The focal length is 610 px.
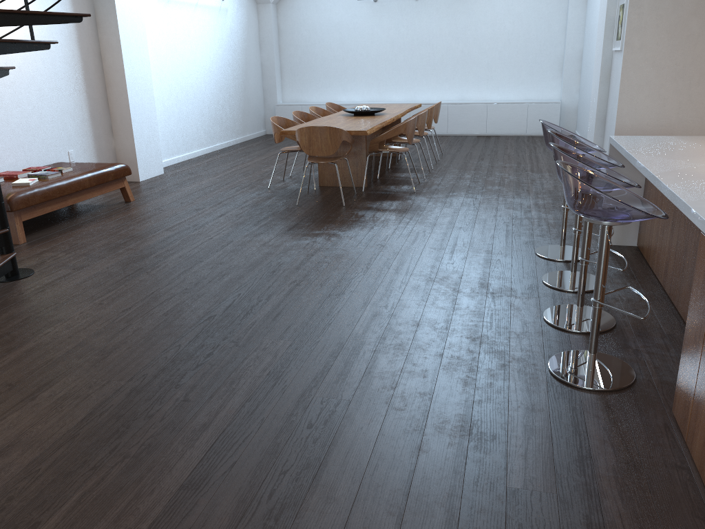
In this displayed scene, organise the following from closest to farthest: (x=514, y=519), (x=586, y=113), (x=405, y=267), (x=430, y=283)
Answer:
(x=514, y=519)
(x=430, y=283)
(x=405, y=267)
(x=586, y=113)

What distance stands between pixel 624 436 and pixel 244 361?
181cm

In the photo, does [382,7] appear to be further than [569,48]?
Yes

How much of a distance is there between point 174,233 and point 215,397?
9.99 ft

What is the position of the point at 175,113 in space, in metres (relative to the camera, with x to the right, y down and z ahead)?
(-2.73, -2.33, 9.43)

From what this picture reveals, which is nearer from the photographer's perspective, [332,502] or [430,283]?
[332,502]

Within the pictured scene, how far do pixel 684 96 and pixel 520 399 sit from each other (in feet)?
14.0

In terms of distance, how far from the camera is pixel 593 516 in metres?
2.05

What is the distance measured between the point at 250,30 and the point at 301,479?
36.7 feet

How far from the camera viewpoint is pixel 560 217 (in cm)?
578

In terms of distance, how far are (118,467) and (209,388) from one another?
0.63m

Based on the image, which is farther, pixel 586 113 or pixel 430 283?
pixel 586 113

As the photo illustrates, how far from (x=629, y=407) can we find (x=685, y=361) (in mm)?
336

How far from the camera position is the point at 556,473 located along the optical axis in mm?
2262

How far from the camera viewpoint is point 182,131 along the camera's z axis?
9.66 meters

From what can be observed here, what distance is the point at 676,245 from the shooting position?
3.73 m

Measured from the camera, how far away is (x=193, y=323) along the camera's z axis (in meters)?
3.65

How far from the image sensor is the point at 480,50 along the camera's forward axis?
1166 cm

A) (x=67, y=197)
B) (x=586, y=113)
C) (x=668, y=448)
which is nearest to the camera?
(x=668, y=448)

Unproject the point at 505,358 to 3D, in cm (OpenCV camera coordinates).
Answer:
(78, 48, 313)

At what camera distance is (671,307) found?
369 cm

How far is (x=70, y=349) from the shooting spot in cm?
336

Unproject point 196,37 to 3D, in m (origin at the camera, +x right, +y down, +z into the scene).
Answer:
(-2.53, -3.68, 9.91)
